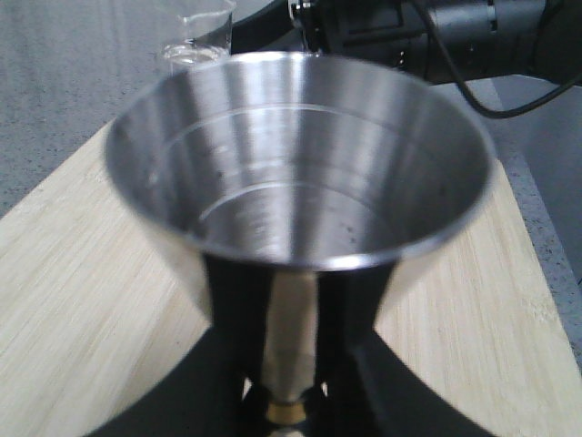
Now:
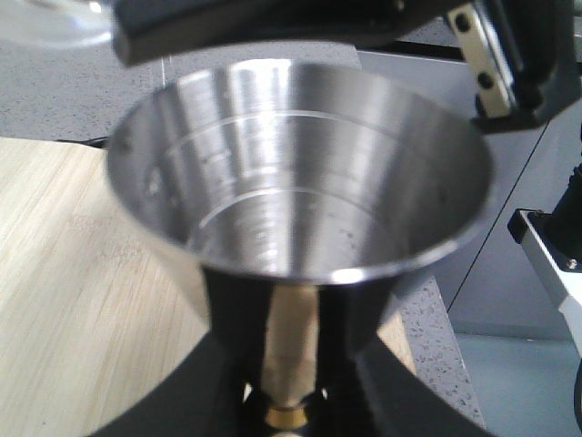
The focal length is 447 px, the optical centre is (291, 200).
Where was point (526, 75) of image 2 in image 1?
out of view
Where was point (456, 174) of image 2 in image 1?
moved
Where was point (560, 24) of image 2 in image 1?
moved
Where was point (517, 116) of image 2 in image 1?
moved
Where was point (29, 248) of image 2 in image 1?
hidden
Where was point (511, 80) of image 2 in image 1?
out of view
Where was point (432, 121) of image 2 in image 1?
moved
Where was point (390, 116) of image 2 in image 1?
moved
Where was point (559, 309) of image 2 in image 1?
out of view
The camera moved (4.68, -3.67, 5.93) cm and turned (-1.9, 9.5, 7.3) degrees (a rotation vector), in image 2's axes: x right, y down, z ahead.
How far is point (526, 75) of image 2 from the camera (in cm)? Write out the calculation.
In image 1: out of view, so can't triangulate
Estimated depth ~ 10.0 cm
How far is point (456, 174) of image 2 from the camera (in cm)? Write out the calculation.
In image 1: it moved, so can't triangulate
Estimated depth ~ 9.0 cm
